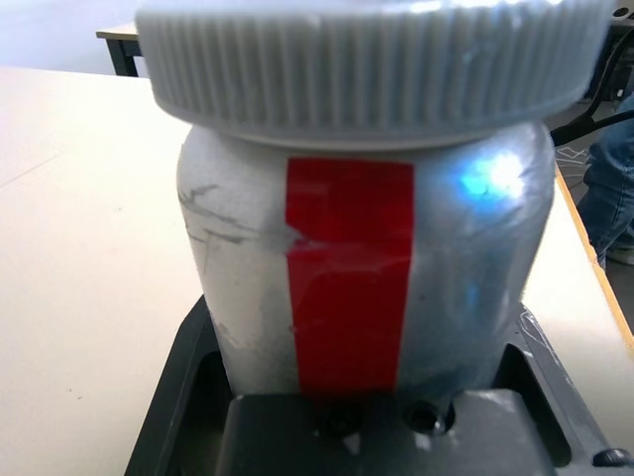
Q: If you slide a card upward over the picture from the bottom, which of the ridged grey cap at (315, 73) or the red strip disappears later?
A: the ridged grey cap
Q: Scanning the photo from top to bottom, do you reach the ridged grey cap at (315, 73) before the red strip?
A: yes
